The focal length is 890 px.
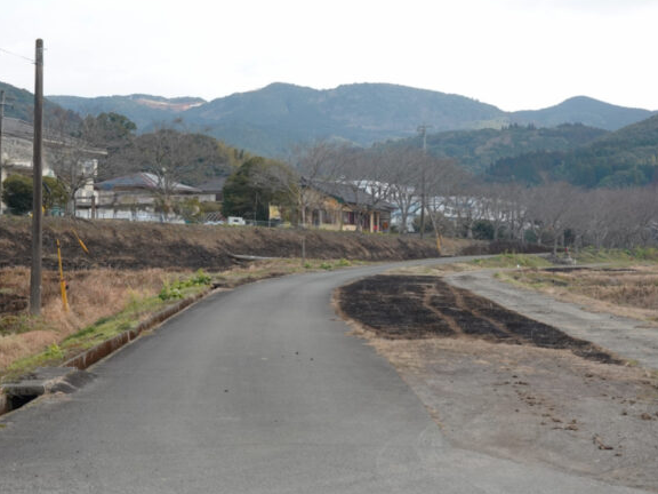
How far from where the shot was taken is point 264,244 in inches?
2679

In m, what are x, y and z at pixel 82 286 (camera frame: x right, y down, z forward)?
(-8.18, 1.31, 29.23)

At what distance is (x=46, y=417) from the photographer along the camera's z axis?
10.3 meters

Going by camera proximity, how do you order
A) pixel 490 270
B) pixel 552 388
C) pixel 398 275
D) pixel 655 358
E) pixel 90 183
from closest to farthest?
pixel 552 388
pixel 655 358
pixel 398 275
pixel 490 270
pixel 90 183

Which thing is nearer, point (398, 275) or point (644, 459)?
point (644, 459)

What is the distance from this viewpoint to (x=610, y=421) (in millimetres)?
10353

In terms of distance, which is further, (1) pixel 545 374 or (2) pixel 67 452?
(1) pixel 545 374

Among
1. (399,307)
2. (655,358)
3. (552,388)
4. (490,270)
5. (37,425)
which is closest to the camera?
(37,425)

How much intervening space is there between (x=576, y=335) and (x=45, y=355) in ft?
37.7

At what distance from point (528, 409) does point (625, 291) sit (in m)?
37.5

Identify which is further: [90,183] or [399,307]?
[90,183]

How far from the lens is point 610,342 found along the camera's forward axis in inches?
742

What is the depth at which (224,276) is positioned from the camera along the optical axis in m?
40.6

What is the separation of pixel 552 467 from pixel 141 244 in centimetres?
4993

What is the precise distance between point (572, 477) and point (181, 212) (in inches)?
2669

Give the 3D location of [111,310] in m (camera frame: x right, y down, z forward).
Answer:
(-6.24, 1.82, 25.25)

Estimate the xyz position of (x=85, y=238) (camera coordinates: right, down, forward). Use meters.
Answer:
(-14.78, -0.53, 53.38)

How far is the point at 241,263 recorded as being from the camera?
57.0m

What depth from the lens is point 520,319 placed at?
24403 mm

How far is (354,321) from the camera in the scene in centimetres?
2286

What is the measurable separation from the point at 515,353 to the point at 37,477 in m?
10.7

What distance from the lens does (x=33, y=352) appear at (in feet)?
58.0

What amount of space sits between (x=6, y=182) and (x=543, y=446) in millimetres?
53022
